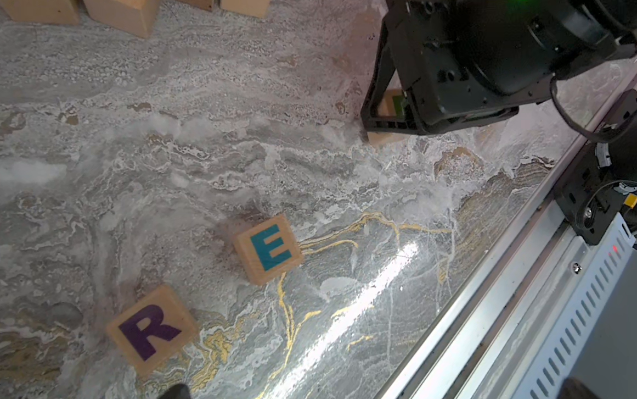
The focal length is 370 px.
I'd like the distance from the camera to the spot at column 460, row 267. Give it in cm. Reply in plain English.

28.7cm, roughly.

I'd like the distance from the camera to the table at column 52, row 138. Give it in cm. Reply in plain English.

22.1cm, roughly.

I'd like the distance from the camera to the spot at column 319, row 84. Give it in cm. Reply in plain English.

27.3cm, roughly.

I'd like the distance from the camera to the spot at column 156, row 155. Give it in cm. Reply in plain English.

23.4cm, roughly.

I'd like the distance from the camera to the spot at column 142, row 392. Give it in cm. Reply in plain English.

21.7cm, roughly.

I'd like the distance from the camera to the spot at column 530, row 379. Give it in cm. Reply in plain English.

29.1cm, roughly.

